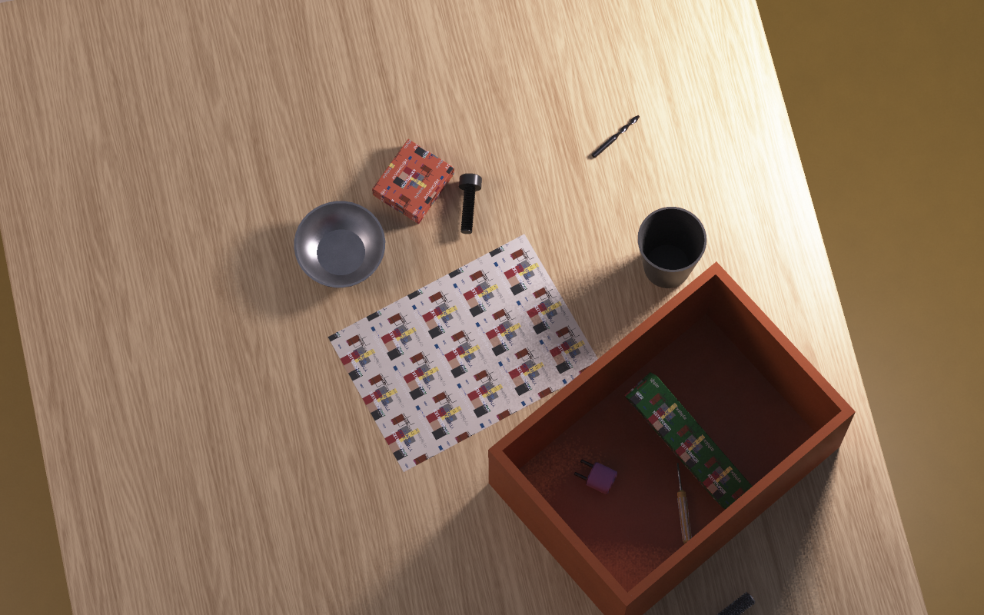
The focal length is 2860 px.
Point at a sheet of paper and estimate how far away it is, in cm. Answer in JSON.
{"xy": [463, 352], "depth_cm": 376.1}
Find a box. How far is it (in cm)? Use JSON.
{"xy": [688, 440], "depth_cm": 364.0}
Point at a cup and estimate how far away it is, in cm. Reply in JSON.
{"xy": [670, 245], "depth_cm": 380.2}
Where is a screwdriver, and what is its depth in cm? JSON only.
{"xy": [683, 511], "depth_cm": 368.1}
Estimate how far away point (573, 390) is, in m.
3.57
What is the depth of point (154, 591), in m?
3.66
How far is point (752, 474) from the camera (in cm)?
370.8
